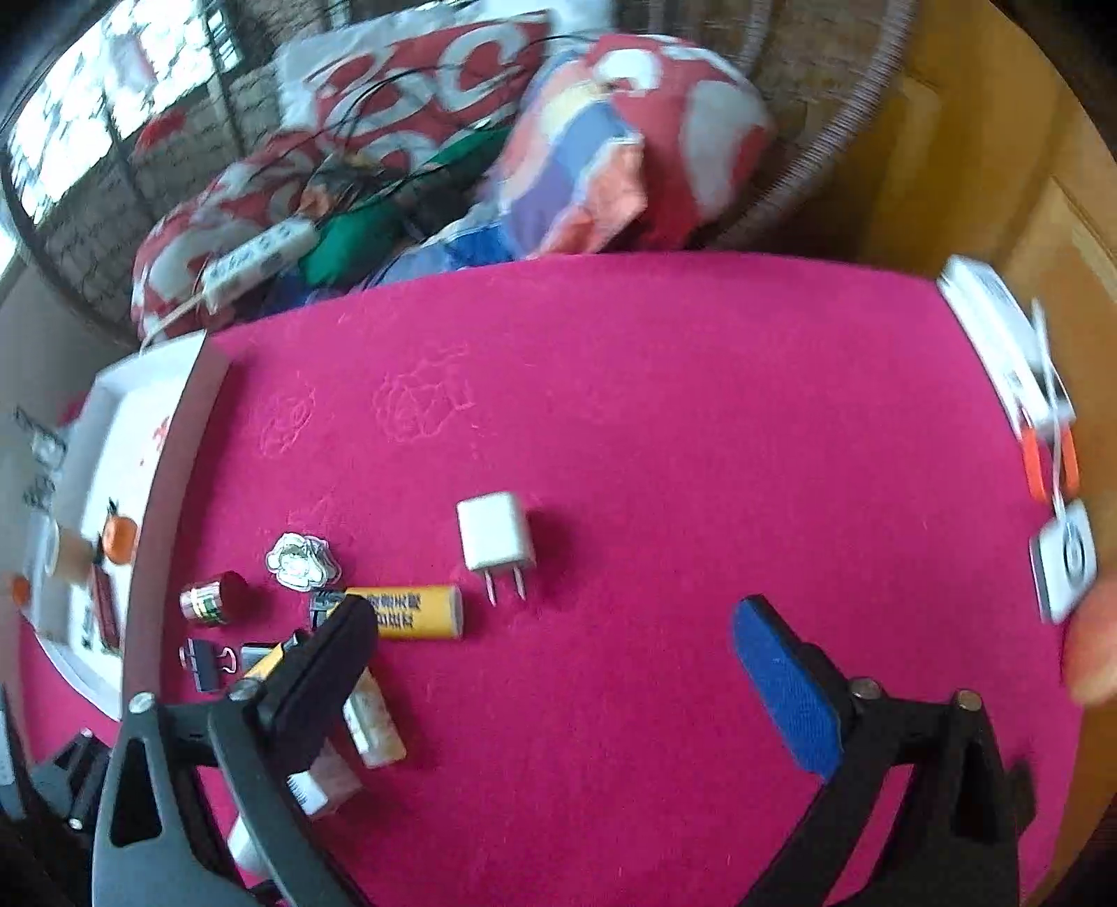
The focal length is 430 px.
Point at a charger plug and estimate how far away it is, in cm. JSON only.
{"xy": [493, 534], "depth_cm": 16.9}
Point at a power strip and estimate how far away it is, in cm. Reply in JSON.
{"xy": [259, 262], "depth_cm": 30.0}
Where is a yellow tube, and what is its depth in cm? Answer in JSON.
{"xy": [412, 611], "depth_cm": 17.2}
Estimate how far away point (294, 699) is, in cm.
6.4
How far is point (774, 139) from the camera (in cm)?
21.2
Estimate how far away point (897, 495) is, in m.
0.18
